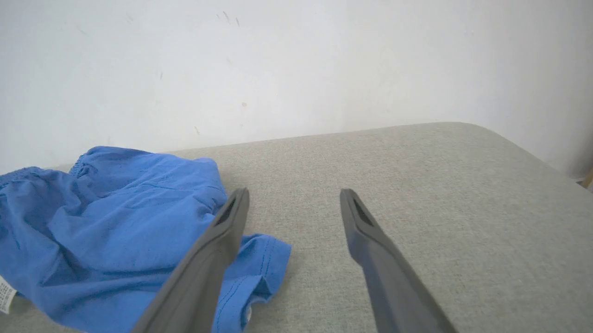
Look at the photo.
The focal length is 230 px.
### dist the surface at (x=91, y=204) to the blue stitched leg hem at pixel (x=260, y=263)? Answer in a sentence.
The distance is about 180 millimetres.

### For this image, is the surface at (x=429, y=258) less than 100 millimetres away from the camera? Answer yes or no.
No

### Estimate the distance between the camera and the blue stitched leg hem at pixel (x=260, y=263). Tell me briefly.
About 175 millimetres from the camera.

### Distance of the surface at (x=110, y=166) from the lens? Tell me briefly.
Looks like 262 millimetres.

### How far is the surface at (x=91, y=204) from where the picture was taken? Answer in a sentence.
The depth is 218 millimetres.

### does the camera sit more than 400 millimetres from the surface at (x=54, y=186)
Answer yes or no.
No

